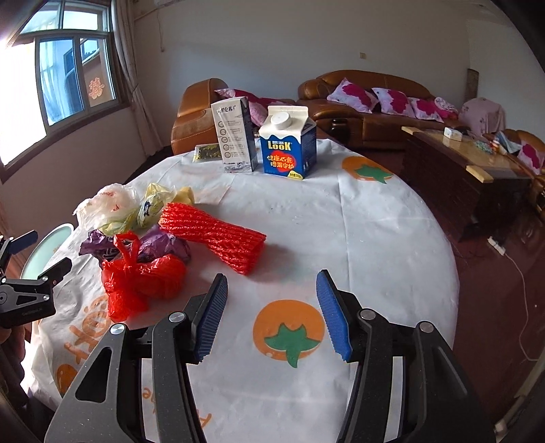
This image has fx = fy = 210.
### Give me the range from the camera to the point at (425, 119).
Roughly 1729mm from the viewpoint.

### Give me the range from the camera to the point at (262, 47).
Roughly 1894mm from the viewpoint.

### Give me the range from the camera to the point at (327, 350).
Roughly 125mm from the viewpoint.

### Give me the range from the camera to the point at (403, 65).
Roughly 1955mm from the viewpoint.

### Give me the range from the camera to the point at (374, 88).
Roughly 1912mm from the viewpoint.

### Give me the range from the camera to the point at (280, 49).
Roughly 1933mm from the viewpoint.

